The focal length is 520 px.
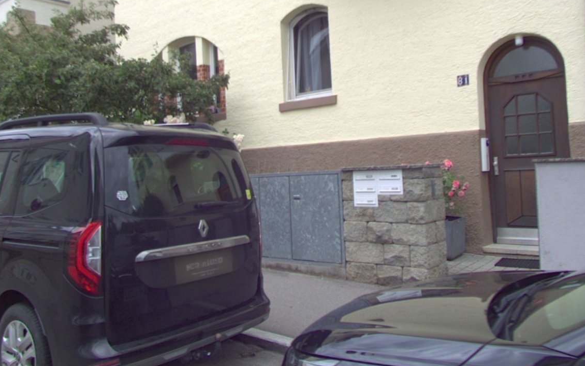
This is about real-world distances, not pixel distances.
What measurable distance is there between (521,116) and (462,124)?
2.45ft

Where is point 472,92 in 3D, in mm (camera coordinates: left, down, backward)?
(-2432, -1199, -7039)

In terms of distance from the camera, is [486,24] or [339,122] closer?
[486,24]

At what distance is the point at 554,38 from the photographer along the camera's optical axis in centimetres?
657

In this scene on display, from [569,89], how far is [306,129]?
3892 millimetres

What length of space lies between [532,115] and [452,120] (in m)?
0.99

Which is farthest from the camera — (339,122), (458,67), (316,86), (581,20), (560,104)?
(316,86)

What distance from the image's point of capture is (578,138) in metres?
6.54

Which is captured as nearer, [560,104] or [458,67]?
[560,104]

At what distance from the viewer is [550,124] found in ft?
22.4

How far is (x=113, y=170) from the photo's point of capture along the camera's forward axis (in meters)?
3.05

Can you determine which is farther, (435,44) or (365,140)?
(365,140)

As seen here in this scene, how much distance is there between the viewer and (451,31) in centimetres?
715

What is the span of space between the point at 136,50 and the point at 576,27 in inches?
349

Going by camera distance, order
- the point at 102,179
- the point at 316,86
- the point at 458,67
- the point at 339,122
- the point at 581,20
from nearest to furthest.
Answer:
the point at 102,179 → the point at 581,20 → the point at 458,67 → the point at 339,122 → the point at 316,86

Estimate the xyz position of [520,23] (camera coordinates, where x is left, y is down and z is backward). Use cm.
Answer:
(-292, -200, -666)

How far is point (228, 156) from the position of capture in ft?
12.4

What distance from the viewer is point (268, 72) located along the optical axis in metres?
9.20

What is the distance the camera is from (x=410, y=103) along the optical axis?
7.63m

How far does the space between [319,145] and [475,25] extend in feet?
9.68

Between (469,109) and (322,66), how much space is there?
3033mm

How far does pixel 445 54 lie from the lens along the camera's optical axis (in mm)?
7258

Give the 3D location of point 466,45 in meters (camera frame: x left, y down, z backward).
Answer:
(-2.36, -1.83, -7.06)
